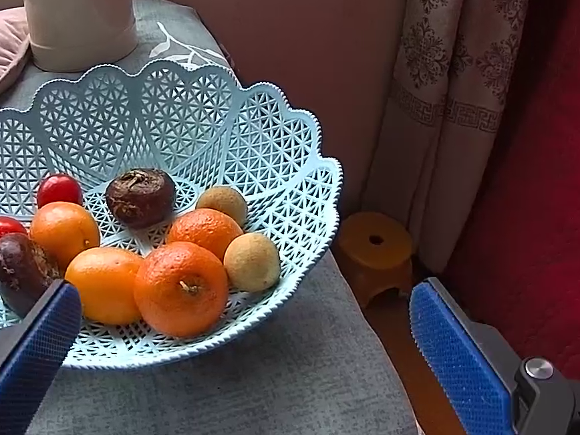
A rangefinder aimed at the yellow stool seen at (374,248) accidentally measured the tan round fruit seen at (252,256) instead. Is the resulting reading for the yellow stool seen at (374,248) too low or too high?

too low

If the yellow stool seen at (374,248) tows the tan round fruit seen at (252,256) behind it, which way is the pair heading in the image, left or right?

right

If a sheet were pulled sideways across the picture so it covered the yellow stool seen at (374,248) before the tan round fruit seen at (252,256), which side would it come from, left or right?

right

